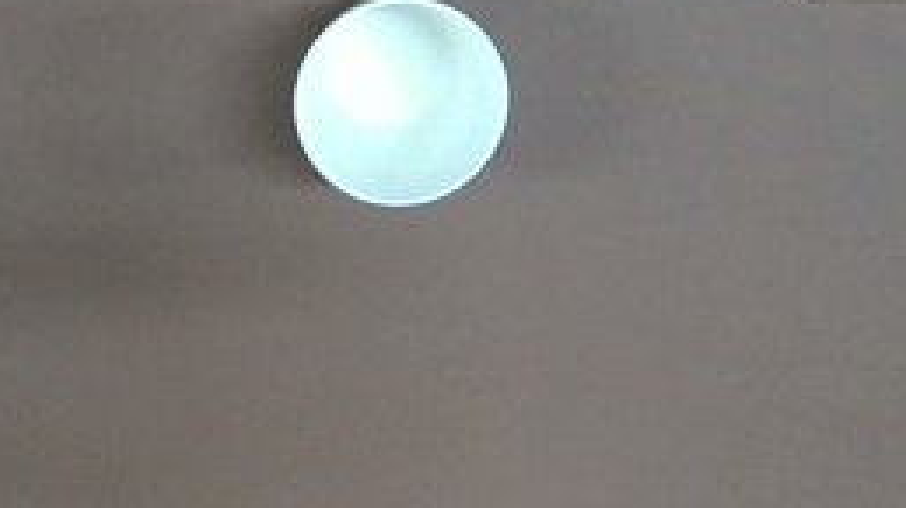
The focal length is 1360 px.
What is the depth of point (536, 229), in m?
0.585
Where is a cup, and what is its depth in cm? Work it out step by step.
Location: (404, 85)
Opposite edges: (295, 101), (508, 101)
Size in the image = 508 − 295 = 213 px
Physical size ≈ 8.2 cm
Distance from the camera = focal length × physical size / size in the image = 1360 × 8.2 / 213 = 52.4 cm
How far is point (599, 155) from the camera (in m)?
0.578
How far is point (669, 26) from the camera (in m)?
0.565
